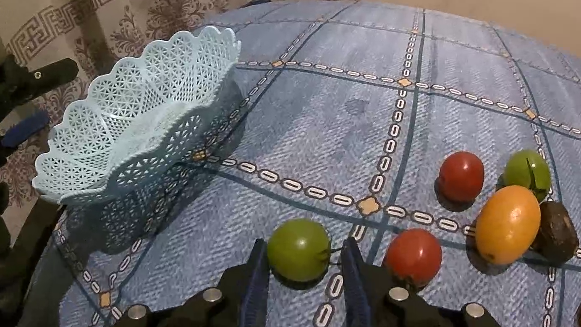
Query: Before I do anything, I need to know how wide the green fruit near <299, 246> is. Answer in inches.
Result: I'd estimate 1.1 inches.
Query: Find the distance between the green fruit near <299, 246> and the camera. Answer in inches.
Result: It's about 4.3 inches away.
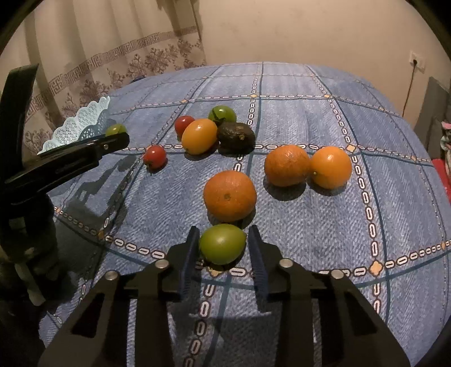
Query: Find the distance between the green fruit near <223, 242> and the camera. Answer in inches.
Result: It's about 4.1 inches away.
